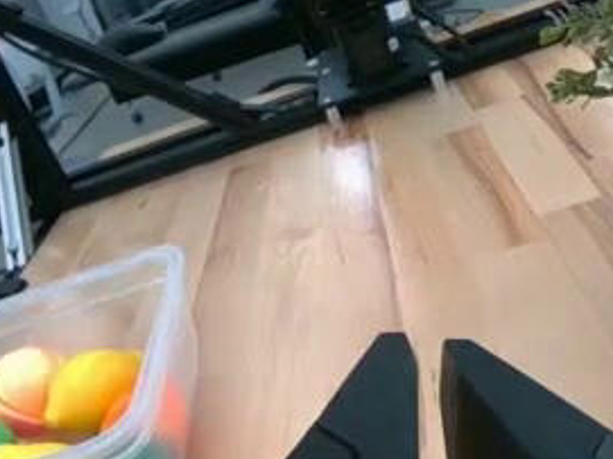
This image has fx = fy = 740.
From the camera, how far is point 562,130?
A. 42.0 inches
B. 84.1 inches
C. 21.0 inches
C

Compare point 41,161 with the tupperware at 12,423: which one is closer to the camera?
A. point 41,161
B. the tupperware at 12,423
B

How far from the camera would you say point 114,37 is?
A. 24.1 inches
B. 45.8 inches
B

farther from camera: point 26,177 or point 62,310?
A. point 62,310
B. point 26,177
B

For my depth test, please say which of point 107,308 and point 134,249 is the farther object.
A. point 134,249
B. point 107,308
A

Report the point-to-point distance between point 107,308 and the tupperware at 12,423.
A. 5.0 inches
B. 3.1 inches
B

